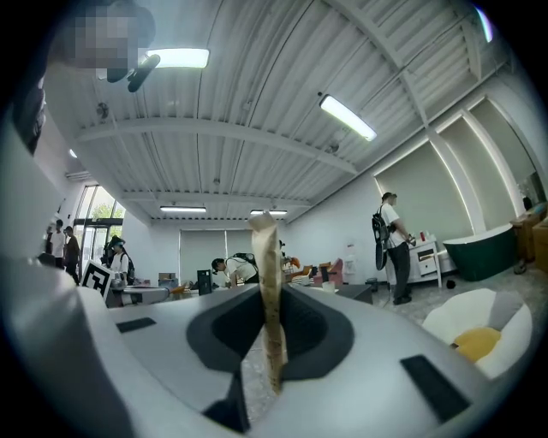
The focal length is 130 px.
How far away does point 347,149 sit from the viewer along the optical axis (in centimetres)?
236.7

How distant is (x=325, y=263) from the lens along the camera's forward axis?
3868mm

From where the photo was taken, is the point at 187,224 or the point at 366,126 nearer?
the point at 366,126

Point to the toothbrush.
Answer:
(270, 283)

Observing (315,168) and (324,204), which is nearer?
(315,168)

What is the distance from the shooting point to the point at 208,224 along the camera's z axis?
4.657 m

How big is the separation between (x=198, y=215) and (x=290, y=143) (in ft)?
12.970

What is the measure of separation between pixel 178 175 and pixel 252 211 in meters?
2.159

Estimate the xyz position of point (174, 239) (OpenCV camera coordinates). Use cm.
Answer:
(-368.7, 71.5, 396.4)

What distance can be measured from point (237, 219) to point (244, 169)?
116.99 inches

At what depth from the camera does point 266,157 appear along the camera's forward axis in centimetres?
237.4

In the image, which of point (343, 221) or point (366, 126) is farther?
point (343, 221)

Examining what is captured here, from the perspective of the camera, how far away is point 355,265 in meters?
2.764

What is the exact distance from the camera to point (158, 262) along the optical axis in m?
3.480

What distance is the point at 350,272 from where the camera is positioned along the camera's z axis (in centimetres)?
282.9

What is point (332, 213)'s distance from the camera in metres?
3.889

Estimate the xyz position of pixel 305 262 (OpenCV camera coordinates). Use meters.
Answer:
(1.166, 1.704, 4.933)

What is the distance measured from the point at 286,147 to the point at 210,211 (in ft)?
11.222
